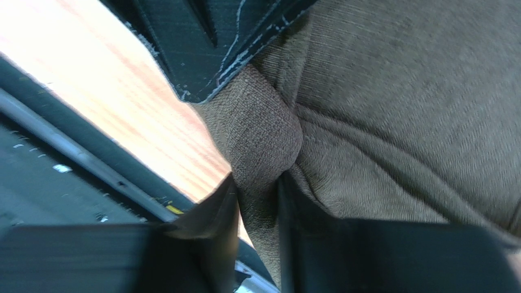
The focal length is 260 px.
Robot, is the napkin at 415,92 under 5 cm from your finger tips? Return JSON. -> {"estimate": false}
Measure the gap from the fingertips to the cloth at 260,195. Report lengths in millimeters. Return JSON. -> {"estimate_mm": 26}
